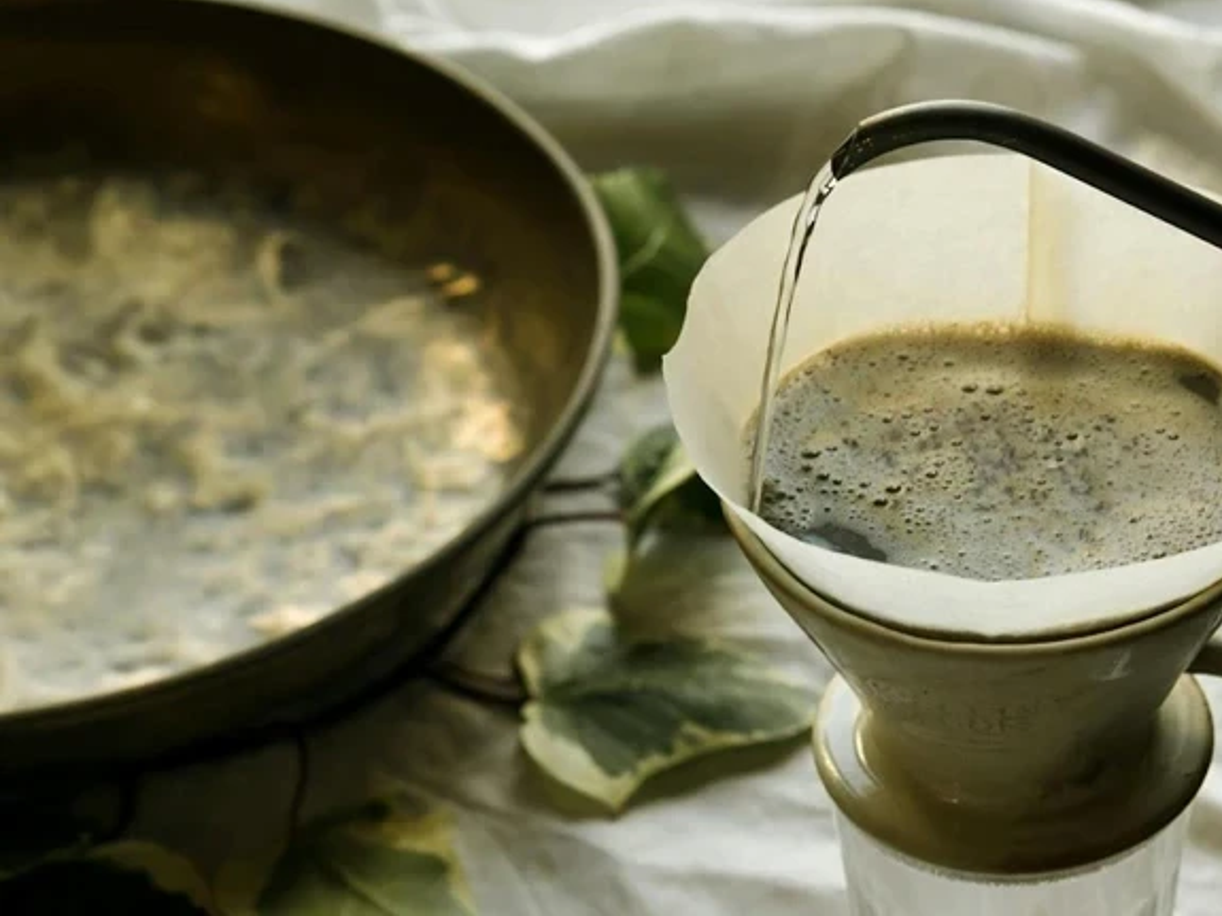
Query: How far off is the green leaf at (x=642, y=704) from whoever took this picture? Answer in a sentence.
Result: That's 0.679 metres.
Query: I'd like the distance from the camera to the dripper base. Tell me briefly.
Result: About 0.565 metres.
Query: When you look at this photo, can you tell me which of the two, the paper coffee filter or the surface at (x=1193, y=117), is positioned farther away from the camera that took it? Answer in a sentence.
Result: It's the surface at (x=1193, y=117).
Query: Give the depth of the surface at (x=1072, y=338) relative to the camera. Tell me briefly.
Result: Roughly 0.589 metres.
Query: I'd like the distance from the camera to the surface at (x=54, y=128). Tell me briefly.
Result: Approximately 0.841 metres.
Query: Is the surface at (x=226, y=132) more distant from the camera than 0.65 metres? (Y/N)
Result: Y
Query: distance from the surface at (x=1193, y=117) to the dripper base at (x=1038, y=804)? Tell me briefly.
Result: 0.345 metres or so.
